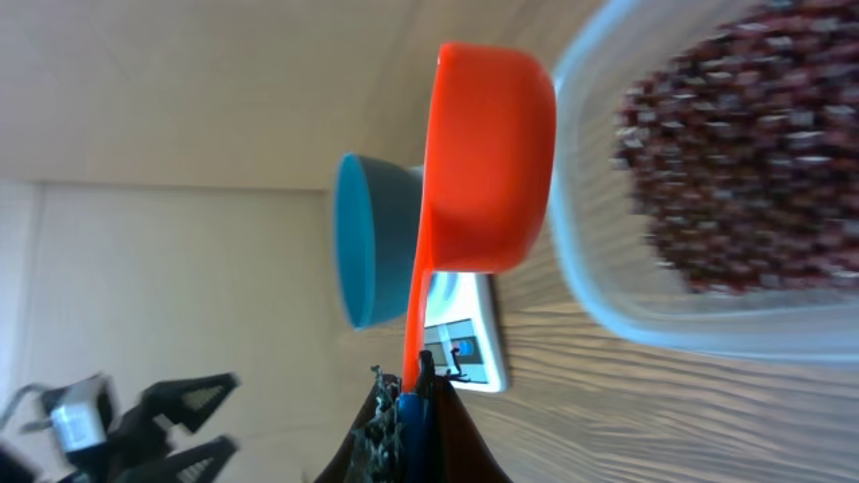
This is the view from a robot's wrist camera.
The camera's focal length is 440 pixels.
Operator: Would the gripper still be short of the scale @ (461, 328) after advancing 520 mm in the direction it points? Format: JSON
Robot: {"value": false}
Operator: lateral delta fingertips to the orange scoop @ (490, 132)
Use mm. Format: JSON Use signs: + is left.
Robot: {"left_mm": -15}
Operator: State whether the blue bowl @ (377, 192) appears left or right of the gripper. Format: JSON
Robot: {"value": "left"}
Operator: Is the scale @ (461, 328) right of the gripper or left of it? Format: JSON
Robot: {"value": "right"}
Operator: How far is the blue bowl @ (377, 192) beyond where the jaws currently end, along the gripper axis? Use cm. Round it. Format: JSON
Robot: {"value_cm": 26}
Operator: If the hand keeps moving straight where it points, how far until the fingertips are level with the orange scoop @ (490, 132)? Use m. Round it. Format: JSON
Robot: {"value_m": 0.03}
